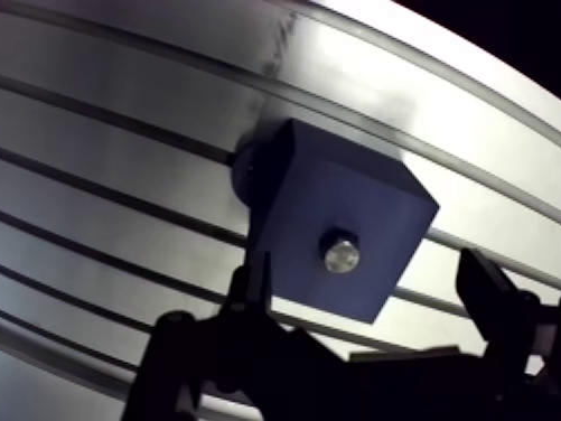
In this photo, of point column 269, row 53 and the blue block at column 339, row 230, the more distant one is point column 269, row 53.
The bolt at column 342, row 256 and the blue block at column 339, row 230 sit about 1.3 centimeters from each other.
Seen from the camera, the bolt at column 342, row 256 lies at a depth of 19.6 centimeters.
